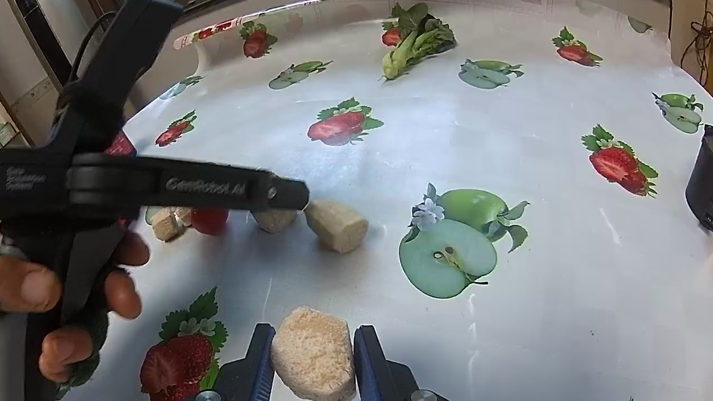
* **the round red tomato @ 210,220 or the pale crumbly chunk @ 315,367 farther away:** the round red tomato
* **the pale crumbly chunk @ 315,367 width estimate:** 3 cm
